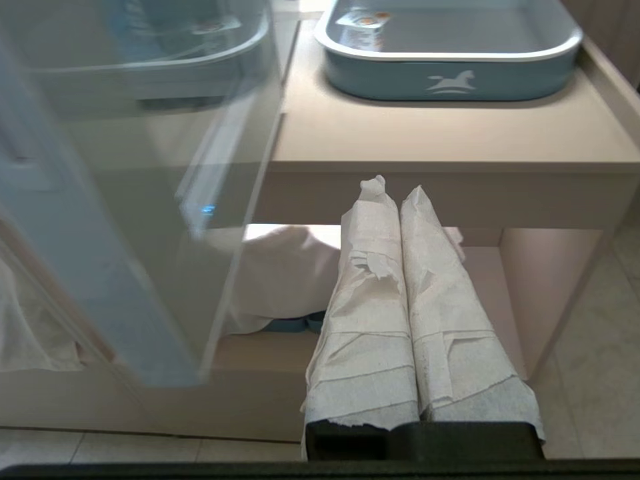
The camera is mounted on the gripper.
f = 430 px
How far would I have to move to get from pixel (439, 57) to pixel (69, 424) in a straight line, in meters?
Best guess: 1.250 meters.
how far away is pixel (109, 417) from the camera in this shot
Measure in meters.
Estimated at 1.122 meters.
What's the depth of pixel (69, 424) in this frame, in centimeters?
I'd estimate 118.2 centimeters.
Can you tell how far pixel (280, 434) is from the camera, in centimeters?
I'd estimate 109.2 centimeters.
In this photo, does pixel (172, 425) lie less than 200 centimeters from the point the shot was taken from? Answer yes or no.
yes
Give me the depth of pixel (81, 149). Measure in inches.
Approximately 6.7 inches.
